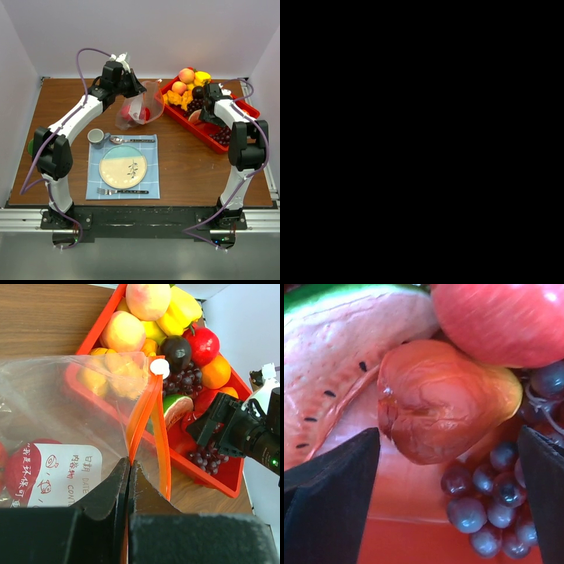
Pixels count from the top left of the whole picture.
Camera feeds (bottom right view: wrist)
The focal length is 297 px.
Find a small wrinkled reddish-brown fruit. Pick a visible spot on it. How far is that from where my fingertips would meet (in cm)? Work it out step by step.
Where the fingertips would meet: pixel (448, 434), depth ≈ 14.9 cm
Small wrinkled reddish-brown fruit: pixel (437, 401), depth ≈ 12.1 cm
Forward = object depth − fingertip depth = 12.1 − 14.9 = -2.8 cm
Right of the fingertips ≈ -0.4 cm
Down from the fingertips ≈ -1.7 cm
Straight-line distance = √(forward² + right² + down²) = √((-2.8)² + (-0.4)² + (-1.7)²) = 3.3 cm
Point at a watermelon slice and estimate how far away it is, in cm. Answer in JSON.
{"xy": [302, 364], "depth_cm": 13.2}
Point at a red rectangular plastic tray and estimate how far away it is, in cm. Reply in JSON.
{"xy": [415, 549], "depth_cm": 18.3}
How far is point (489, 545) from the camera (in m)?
0.175
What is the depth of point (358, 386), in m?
0.158
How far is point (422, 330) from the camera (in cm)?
15.5
